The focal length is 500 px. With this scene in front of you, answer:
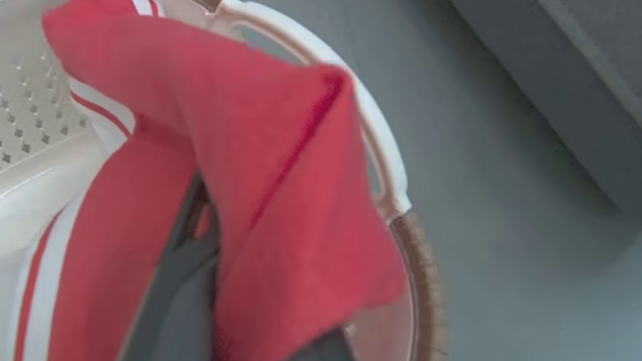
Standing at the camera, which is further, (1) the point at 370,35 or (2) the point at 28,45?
(1) the point at 370,35

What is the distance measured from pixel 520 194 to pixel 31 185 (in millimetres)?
366

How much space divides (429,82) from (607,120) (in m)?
0.14

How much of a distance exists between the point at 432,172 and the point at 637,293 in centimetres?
19.4

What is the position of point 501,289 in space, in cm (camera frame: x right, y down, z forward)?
(13.1, 8.0, 39.3)

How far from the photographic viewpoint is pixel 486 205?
0.41 m

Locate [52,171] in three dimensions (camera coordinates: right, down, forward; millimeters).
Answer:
(-166, -4, 286)

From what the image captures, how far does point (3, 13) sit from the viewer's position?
183 mm

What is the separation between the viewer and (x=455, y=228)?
396 mm

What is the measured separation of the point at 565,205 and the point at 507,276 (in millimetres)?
89

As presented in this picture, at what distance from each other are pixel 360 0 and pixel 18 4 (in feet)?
1.00

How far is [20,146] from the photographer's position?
0.870 ft

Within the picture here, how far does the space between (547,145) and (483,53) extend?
96 mm

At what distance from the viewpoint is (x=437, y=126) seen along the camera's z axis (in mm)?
419

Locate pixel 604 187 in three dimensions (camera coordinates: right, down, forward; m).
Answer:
(0.202, 0.004, 0.385)

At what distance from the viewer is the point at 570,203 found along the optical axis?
439 mm

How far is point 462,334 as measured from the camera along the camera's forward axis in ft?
1.22

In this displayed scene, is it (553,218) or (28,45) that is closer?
(28,45)

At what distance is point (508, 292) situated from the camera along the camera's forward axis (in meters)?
0.39

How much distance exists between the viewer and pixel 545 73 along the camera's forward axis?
354 millimetres
